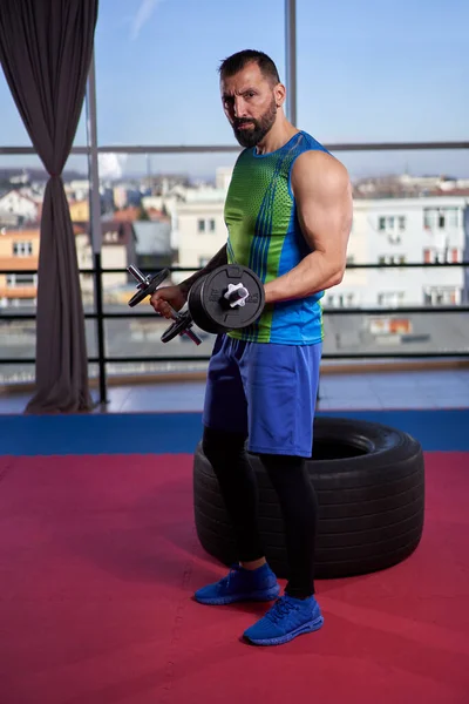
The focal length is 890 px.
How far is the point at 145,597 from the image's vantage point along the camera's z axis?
2500 millimetres

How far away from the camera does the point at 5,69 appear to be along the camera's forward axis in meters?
5.07

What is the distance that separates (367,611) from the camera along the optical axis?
7.78 feet

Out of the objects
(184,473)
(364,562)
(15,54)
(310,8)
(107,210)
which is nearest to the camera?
(364,562)

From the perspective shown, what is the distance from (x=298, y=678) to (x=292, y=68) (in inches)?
163

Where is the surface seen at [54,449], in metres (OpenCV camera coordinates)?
(-0.85, 0.46, 4.20)

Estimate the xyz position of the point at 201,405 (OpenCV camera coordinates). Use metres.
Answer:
(-0.20, 0.32, 5.36)

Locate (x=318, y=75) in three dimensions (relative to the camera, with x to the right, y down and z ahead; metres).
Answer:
(1.35, -4.44, 14.30)

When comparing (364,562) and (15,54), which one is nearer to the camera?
(364,562)

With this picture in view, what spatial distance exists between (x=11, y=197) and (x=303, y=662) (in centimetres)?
649

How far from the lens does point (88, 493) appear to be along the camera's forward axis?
11.4 ft

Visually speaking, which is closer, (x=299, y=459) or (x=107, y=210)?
(x=299, y=459)

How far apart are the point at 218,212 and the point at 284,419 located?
27.9ft

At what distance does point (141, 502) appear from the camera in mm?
3332

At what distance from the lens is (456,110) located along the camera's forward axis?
15812mm

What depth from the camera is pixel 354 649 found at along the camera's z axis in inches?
85.0

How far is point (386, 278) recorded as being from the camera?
2559cm

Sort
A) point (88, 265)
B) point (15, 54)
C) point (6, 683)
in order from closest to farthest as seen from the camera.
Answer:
point (6, 683)
point (15, 54)
point (88, 265)

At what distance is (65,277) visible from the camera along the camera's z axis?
16.9ft

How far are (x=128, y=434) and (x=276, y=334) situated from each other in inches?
95.7

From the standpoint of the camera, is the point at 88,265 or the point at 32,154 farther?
the point at 88,265

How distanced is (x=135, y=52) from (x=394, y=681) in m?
11.4

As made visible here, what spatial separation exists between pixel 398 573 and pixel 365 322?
14025mm
